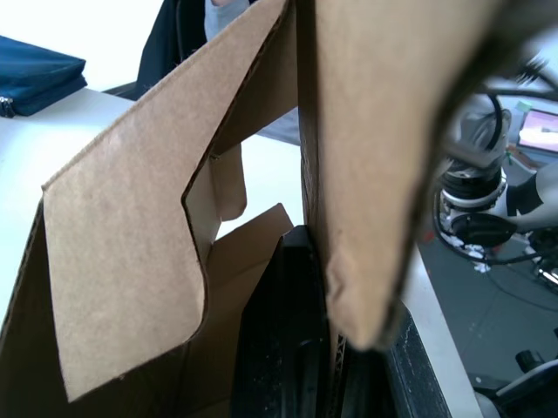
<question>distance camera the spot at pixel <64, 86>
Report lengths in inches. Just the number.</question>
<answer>23.0</answer>
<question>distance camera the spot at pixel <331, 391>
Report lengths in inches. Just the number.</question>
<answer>2.4</answer>
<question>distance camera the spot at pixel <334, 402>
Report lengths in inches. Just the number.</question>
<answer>2.4</answer>
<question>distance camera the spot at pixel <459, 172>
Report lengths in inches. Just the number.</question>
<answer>13.0</answer>
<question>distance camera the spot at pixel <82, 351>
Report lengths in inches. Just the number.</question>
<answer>2.3</answer>
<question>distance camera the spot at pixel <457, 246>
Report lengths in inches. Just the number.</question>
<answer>15.6</answer>
